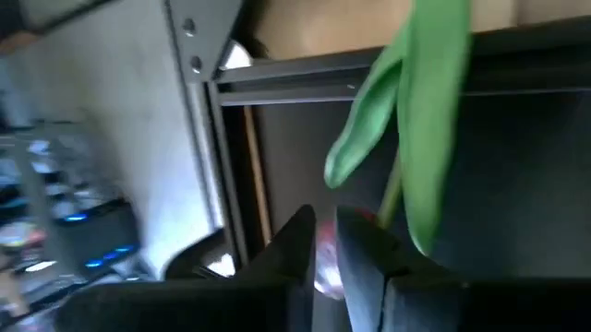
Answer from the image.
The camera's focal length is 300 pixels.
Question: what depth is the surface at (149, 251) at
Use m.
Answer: The distance from the camera to the surface at (149, 251) comes out to 2.60 m.

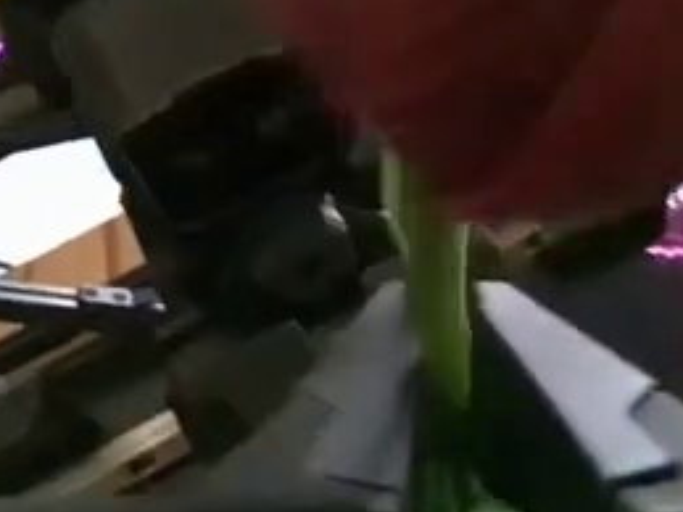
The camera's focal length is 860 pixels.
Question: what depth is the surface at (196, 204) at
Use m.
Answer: The distance from the camera to the surface at (196, 204) comes out to 0.18 m.

